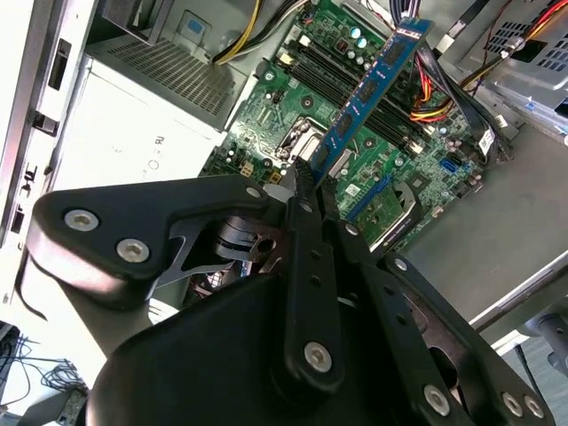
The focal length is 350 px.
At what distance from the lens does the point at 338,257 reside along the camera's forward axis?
0.11m

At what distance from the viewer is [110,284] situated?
0.07 meters

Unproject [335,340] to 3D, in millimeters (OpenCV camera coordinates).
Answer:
(11, 25, 69)

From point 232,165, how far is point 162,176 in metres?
0.15

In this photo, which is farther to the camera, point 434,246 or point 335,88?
point 434,246

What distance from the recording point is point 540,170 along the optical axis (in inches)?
12.13

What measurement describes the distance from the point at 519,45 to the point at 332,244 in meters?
0.23

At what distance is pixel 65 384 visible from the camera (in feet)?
6.55

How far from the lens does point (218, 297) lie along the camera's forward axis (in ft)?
0.25

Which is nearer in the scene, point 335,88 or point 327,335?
point 327,335

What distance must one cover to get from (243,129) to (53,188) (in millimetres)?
178

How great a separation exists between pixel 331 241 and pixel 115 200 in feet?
0.23

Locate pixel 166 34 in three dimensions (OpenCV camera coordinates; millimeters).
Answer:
(-100, -153, 302)

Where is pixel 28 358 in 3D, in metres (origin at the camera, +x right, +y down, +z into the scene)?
(-1.368, 0.793, 1.877)

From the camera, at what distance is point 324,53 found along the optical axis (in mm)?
303

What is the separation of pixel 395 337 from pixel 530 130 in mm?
352

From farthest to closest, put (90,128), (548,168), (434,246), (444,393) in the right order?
(434,246) > (548,168) > (90,128) > (444,393)

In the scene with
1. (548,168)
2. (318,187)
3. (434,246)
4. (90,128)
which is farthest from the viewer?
(434,246)

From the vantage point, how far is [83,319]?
0.07 meters

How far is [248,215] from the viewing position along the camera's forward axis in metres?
0.11

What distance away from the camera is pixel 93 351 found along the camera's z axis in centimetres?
6.2

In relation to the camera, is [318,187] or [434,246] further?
[434,246]

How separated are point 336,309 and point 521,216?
30.2cm
